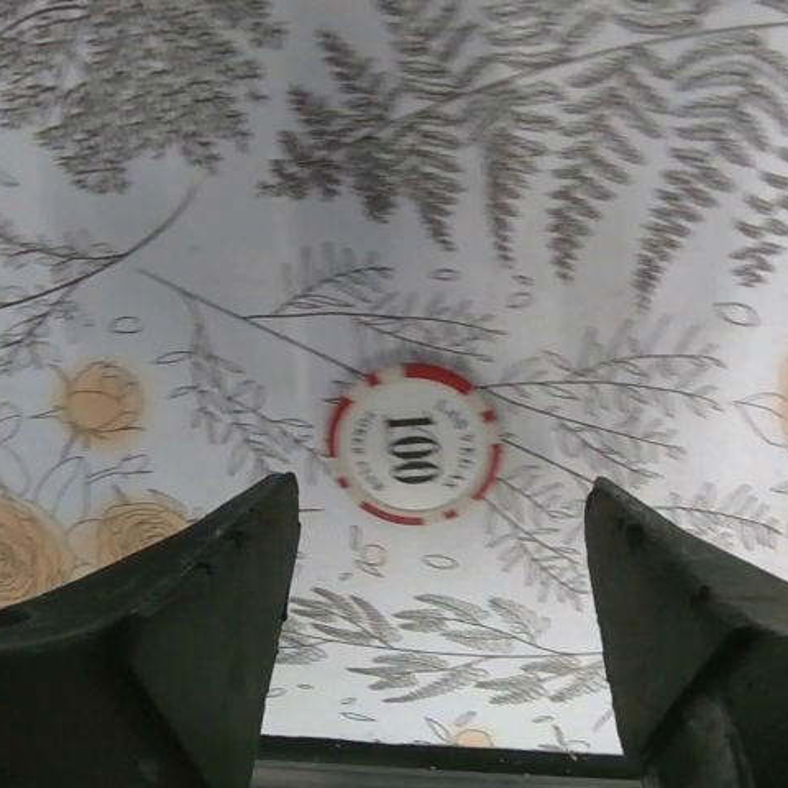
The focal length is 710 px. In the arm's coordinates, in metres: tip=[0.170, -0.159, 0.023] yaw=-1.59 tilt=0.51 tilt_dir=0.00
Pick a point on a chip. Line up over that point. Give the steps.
Chip: pixel (411, 427)
Spot straight below the gripper: (438, 455)
Error right in the picture ≈ -0.006 m
Error up in the picture ≈ 0.007 m
Picture right, in the arm's axes = (cos(yaw), sin(yaw)) = (cos(-1.59), sin(-1.59)) = (-0.019, -1.000)
Picture up, in the arm's axes = (-sin(yaw), cos(yaw)) = (1.000, -0.019)
Move = error right × picture right + error up × picture up = -0.006 × (-0.019, -1.000) + 0.007 × (1.000, -0.019) = (0.007, 0.006) m
Goal = tip + move = (0.170, -0.159) + (0.007, 0.006) = (0.177, -0.153) m
Distance to move = √(0.007² + 0.006²) = 0.009 m
Lined up already (within 0.02 m)? 0.009 < 0.02, so yes
